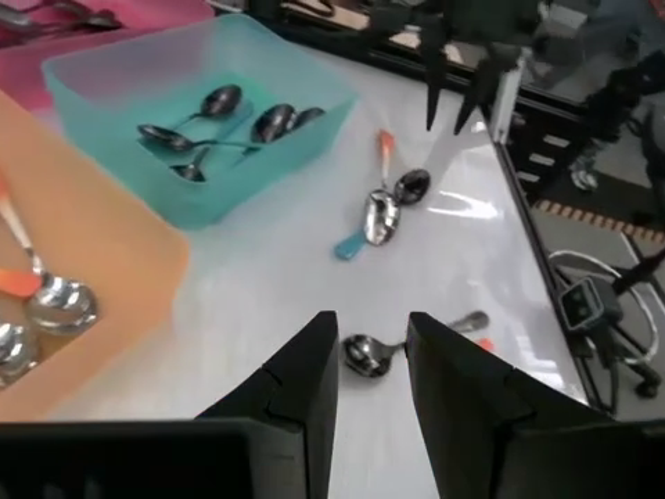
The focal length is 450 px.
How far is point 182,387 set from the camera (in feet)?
0.990

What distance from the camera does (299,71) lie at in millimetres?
524

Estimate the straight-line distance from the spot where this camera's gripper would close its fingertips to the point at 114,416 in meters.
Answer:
0.239

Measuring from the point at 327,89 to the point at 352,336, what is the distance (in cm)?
30.0

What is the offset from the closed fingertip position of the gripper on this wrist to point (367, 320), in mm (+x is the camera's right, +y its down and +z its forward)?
(21, 41, 277)

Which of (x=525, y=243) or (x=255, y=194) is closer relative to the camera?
(x=255, y=194)

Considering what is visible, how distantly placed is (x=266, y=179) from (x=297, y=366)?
375 millimetres

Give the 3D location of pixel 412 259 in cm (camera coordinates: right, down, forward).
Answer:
(8.0, 1.0, 45.2)

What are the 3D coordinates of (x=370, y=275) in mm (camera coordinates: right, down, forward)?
(36, 24, 421)

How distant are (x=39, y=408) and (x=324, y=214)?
285mm

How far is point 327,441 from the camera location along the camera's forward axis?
82 millimetres

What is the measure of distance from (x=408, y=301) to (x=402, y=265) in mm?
42

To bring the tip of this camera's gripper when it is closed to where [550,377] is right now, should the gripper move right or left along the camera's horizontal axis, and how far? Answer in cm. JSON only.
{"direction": "right", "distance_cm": 19.1}

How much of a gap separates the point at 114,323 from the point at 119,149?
0.474ft

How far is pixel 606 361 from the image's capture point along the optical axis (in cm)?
43.3

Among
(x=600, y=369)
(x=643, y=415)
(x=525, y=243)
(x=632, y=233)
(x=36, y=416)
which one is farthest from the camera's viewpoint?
(x=632, y=233)

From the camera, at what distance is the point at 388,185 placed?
518 millimetres

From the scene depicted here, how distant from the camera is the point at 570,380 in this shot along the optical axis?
0.416 m

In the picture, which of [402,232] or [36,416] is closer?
[36,416]

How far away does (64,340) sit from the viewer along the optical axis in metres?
0.292

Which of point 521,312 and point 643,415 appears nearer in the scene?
point 521,312

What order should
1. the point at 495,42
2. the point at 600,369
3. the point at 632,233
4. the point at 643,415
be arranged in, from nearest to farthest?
1. the point at 495,42
2. the point at 600,369
3. the point at 643,415
4. the point at 632,233

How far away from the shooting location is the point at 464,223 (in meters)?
0.516

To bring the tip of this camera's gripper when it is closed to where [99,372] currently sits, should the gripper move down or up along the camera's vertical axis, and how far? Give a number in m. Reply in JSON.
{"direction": "down", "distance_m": 0.060}

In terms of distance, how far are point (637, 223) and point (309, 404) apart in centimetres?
146.2

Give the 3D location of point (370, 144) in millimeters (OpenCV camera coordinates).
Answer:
(47, -129, 556)

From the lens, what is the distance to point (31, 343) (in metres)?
0.274
